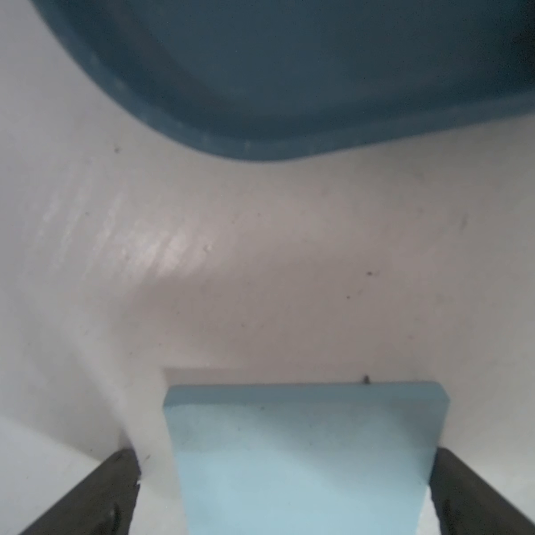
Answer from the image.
If you want to line up with the blue sticky note at pixel column 304, row 416, is it a left or a right move? Answer in a sentence.
The blue sticky note at pixel column 304, row 416 lies to the gripper's right.
Give me the range from the camera to the blue sticky note at pixel column 304, row 416. Answer in a sentence.
From where the picture was taken, the blue sticky note at pixel column 304, row 416 is about 0.086 meters away.
vertical distance from gripper axis to the blue sticky note at pixel column 304, row 416 (end-effector frame)? Answer in a sentence.
In the gripper's frame, the blue sticky note at pixel column 304, row 416 sits relative to its pointing line, up or down, at 0.018 meters up.
